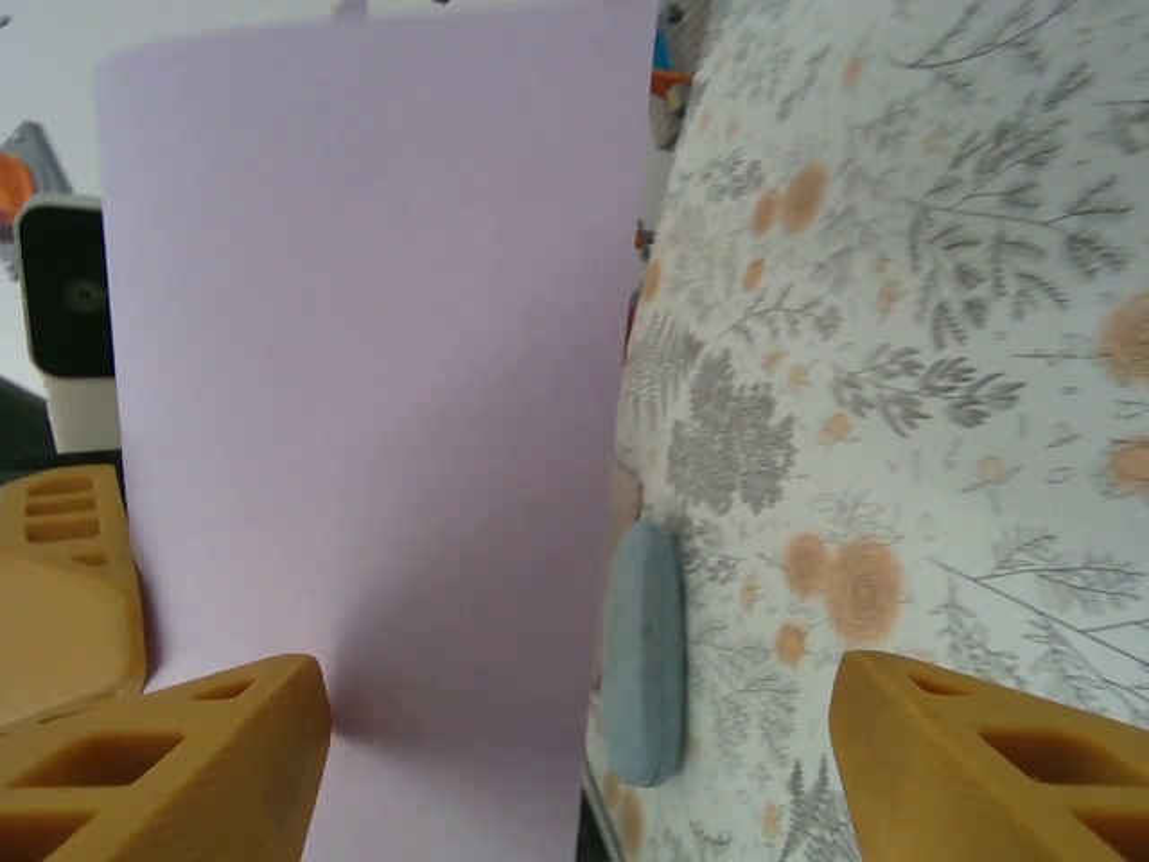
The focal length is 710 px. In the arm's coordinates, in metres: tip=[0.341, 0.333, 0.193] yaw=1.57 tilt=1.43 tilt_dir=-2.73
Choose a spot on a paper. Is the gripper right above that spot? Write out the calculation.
Paper: at (368, 219)
Spot straight below the gripper: (580, 687)
Gap right in the image ≈ 0.032 m (as if seen from straight overhead; perspective puts the point's pixel left of the landing spot)
Gap up in the image ≈ 0.043 m
Image right, in the arm's axes = (cos(yaw), sin(yaw)) = (cos(1.57), sin(1.57)) = (0.001, 1.000)
Image up, in the arm's axes = (-sin(yaw), cos(yaw)) = (-1.000, 0.001)
Move = gap right * image right + gap up * image up = 0.032 * (0.001, 1.000) + 0.043 * (-1.000, 0.001) = (-0.043, 0.032) m
Goal = tip + move = (0.341, 0.333) + (-0.043, 0.032) = (0.298, 0.365) m
Length of the move = sqrt((-0.043)^2 + 0.032^2) = 0.054 m
Lined up (within 0.02 m)? 0.054 >= 0.02, so no
